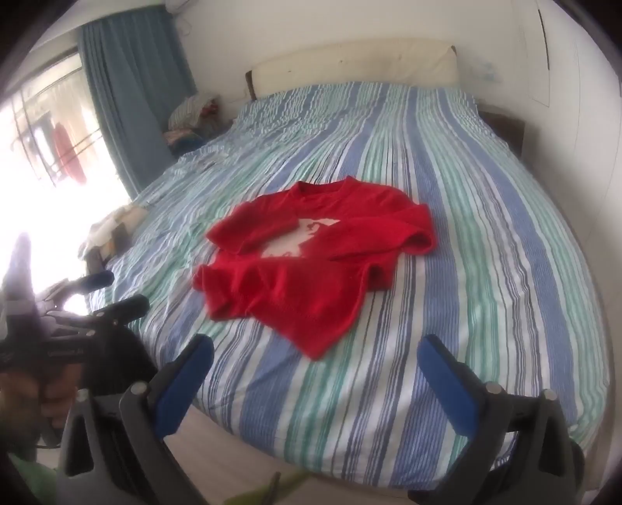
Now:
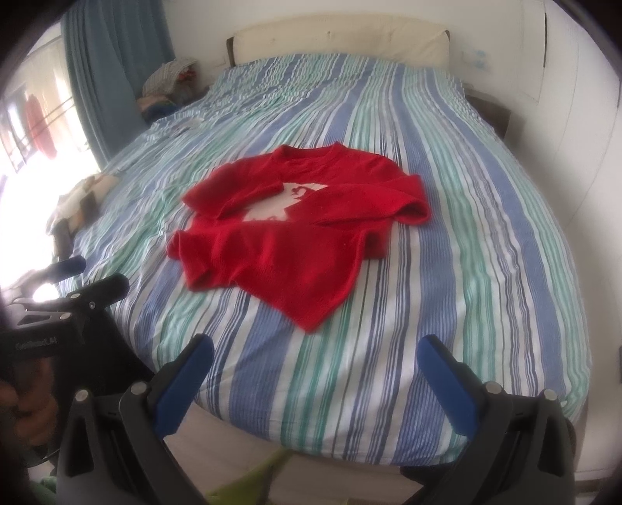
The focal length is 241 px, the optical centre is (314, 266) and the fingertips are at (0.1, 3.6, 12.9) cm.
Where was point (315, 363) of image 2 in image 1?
[319, 387]
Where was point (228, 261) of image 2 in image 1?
[245, 294]
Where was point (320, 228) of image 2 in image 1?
[328, 263]
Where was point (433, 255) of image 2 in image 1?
[438, 283]
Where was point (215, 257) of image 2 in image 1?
[234, 291]
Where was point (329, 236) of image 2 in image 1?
[335, 271]
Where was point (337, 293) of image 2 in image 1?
[342, 323]
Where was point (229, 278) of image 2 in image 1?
[246, 309]
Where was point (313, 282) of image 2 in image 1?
[320, 314]
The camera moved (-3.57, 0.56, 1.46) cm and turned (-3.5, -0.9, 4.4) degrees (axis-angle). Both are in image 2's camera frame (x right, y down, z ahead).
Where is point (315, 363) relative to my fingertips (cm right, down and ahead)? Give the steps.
Match in image 1: (319, 387)
Lens distortion: too large to triangulate
Depth ≈ 25.4 cm
Right of the camera ≈ 0.2 cm
Down from the camera ≈ 10.9 cm
From the fingertips = (right, down, depth) − fingertips = (0.2, 10.9, 25.4) − (0.1, 3.6, 12.9) = (0.1, 7.3, 12.5) cm
Would closing now pinch that exact spot? no
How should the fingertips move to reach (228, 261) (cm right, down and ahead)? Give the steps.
Match in image 1: (245, 294)
Lens distortion: too large to triangulate
Depth ≈ 32.8 cm
Right of the camera ≈ -12.2 cm
Down from the camera ≈ -0.7 cm
From the fingertips = (right, down, depth) − fingertips = (-12.2, -0.7, 32.8) − (0.1, 3.6, 12.9) = (-12.3, -4.3, 19.9) cm
Would closing now pinch that exact spot? no
